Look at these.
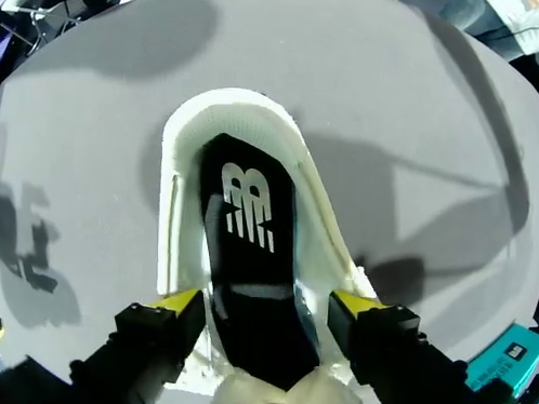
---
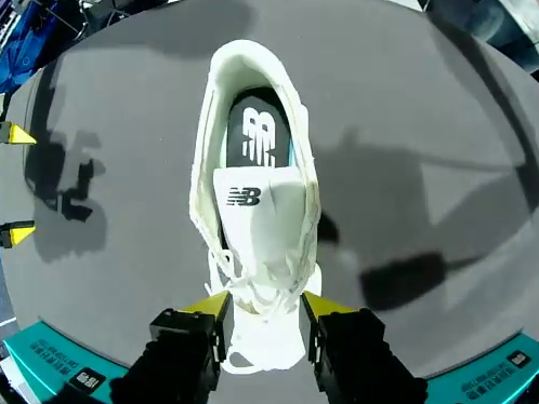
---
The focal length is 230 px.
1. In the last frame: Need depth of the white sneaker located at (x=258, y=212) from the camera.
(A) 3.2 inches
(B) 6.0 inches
B
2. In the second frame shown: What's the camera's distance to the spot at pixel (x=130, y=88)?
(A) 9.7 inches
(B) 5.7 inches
A
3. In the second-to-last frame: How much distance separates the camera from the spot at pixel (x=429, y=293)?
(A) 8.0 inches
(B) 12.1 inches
A
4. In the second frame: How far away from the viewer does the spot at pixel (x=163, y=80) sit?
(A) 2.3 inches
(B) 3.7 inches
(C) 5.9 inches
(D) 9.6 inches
D
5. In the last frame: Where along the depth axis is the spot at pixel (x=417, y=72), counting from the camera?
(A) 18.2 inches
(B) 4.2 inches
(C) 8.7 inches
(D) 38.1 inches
C
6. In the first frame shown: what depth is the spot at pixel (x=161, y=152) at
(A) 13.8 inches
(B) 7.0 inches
B
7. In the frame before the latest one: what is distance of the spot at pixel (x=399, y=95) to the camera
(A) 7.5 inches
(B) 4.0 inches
A
